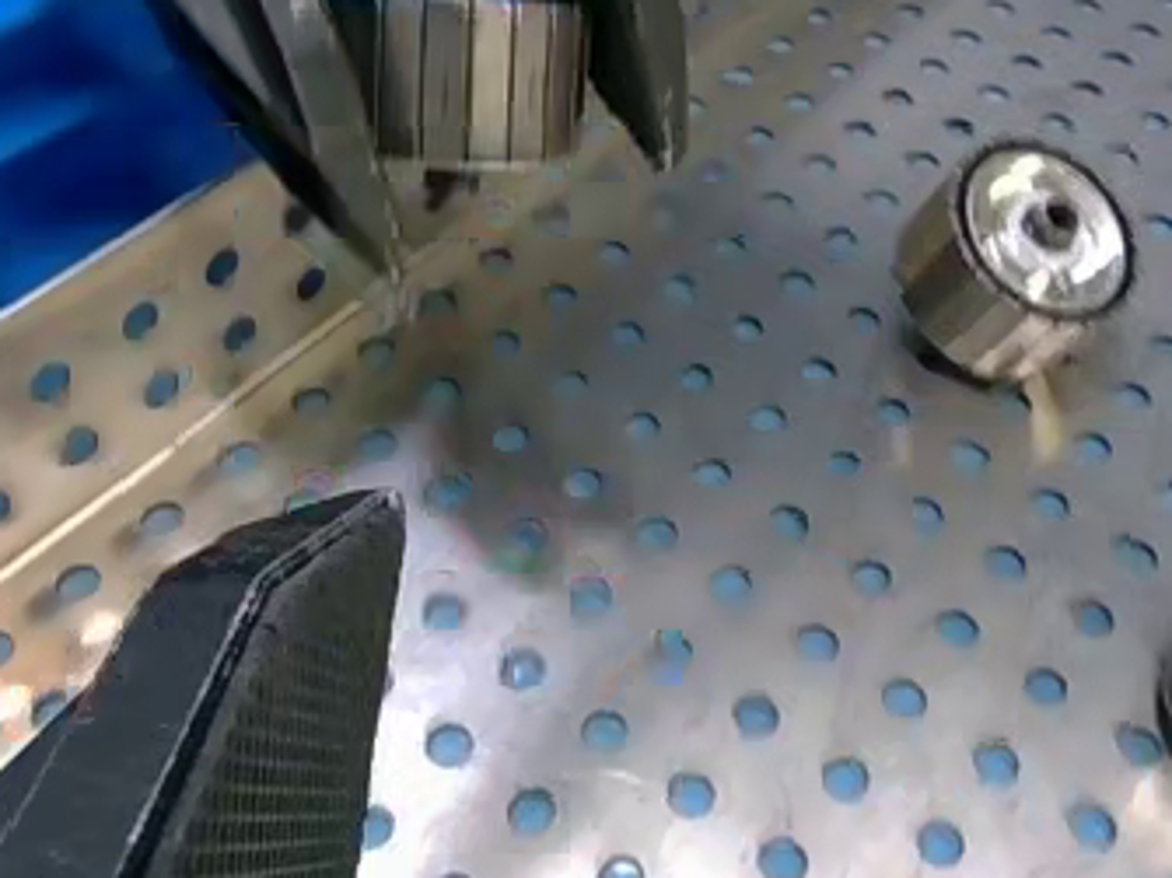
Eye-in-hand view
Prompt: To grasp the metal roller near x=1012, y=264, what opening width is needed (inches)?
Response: roughly 1.6 in

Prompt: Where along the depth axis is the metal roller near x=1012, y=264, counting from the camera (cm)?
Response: The depth is 22.2 cm.

